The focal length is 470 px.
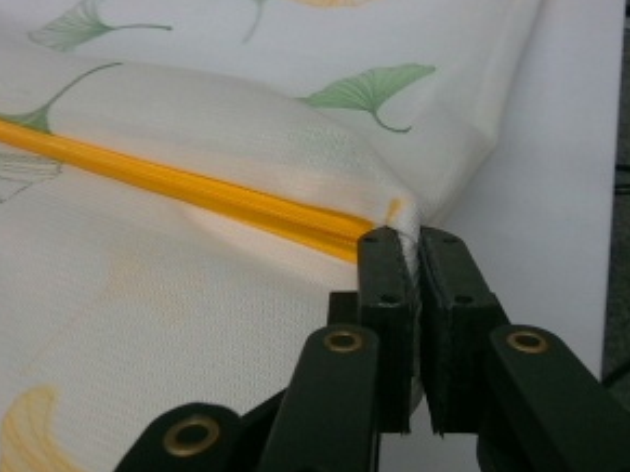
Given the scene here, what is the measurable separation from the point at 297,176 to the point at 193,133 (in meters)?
0.048

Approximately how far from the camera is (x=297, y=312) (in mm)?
123

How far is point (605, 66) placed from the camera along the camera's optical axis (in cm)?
17.7

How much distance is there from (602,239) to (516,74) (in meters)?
0.077

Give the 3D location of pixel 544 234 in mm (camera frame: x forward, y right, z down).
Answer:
(144, 73, 0)

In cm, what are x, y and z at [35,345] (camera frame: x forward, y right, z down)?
(14.1, -7.8, 3.1)

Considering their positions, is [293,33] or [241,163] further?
[293,33]

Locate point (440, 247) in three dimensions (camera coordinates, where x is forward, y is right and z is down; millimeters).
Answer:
(93, 26, 2)

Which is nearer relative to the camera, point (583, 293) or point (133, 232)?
point (583, 293)

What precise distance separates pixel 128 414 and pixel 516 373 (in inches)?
3.72

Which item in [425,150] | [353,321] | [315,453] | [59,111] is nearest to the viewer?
[315,453]

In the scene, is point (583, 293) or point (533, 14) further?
point (533, 14)

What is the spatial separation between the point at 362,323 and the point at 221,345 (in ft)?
0.193

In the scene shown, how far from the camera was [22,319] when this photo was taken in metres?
0.150

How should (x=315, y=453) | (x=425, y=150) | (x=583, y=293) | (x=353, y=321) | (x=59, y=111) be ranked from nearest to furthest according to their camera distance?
1. (x=315, y=453)
2. (x=353, y=321)
3. (x=583, y=293)
4. (x=425, y=150)
5. (x=59, y=111)

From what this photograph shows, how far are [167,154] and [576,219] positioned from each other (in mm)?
140

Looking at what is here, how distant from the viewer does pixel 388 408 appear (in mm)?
77

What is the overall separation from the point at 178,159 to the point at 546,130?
132 millimetres

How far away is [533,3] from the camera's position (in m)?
0.193

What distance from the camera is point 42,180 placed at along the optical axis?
18.5cm

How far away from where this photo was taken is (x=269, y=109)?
16.3 centimetres

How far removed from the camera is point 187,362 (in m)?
0.124

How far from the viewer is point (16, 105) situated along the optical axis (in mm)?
197
